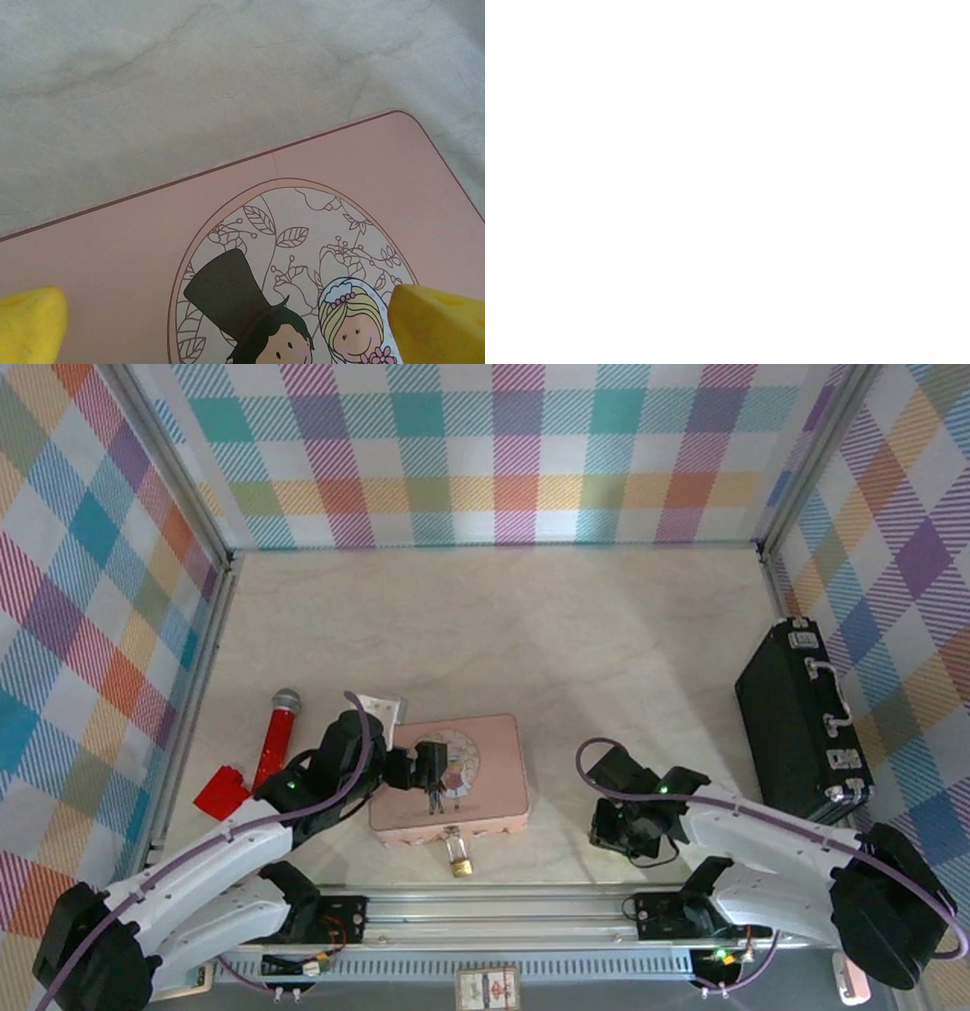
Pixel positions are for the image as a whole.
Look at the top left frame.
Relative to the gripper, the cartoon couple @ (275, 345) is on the right.
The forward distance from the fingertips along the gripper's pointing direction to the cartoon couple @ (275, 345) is 13 millimetres.
